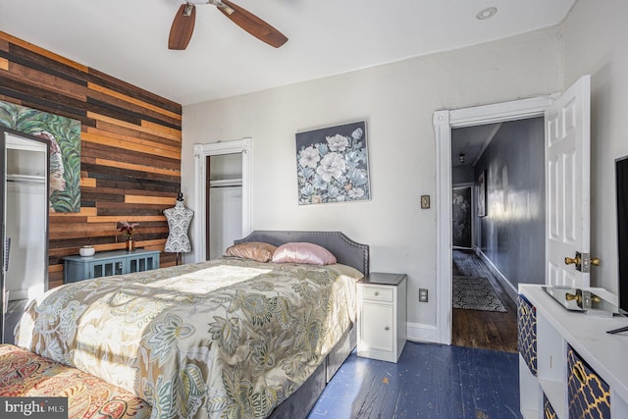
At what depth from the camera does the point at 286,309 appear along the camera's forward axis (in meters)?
1.84

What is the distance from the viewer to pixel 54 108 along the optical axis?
306 cm

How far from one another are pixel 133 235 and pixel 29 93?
1721 mm

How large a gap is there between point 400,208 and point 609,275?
5.31 feet

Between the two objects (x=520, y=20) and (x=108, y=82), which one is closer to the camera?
(x=520, y=20)

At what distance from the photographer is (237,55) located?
3084 mm

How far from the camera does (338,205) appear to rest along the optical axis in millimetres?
3441

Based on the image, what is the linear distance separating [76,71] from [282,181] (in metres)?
2.40

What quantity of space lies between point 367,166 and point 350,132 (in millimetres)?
399

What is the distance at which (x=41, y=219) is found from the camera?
2.81 m

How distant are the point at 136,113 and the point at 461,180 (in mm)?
8532

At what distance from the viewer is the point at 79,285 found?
1.94 m

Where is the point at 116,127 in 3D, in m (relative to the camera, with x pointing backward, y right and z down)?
(-3.63, -2.30, -0.96)

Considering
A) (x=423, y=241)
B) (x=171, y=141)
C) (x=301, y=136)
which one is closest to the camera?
(x=423, y=241)

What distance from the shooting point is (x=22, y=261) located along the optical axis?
105 inches

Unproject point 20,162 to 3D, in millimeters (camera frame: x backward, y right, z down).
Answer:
(-2645, -2483, -398)

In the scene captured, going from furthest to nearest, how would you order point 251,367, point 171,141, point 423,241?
point 171,141 → point 423,241 → point 251,367

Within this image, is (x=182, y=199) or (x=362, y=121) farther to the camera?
(x=182, y=199)

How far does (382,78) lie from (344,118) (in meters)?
0.55

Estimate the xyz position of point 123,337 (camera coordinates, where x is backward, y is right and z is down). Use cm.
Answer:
(-143, -87, 58)

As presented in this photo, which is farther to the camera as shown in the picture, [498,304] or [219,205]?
[219,205]

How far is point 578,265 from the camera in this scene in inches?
72.2

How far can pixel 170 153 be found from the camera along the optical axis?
4.33 metres
